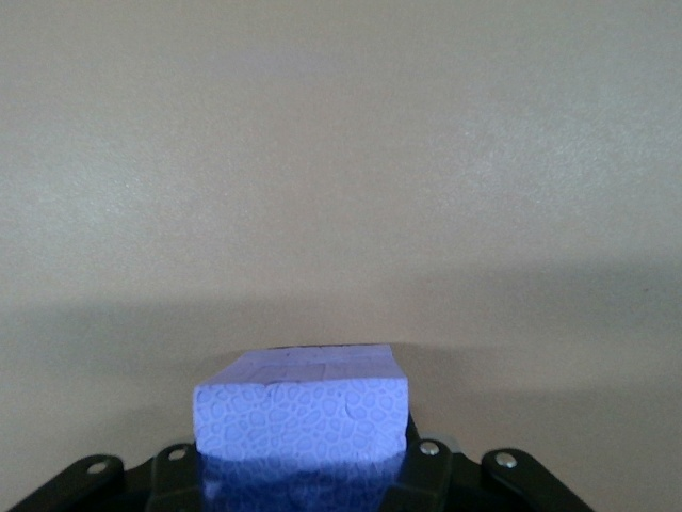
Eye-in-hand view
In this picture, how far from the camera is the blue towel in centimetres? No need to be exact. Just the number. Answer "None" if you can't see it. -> None
Locate a purple block with one point. Answer "None" if you can't see it. -> (301, 410)
Of the two, pixel (376, 159) and pixel (348, 447), which is closest to the camera? -> pixel (348, 447)
What's the depth of pixel (233, 389) in this frame in centimetres? No need to be exact. Just the number. -> 11
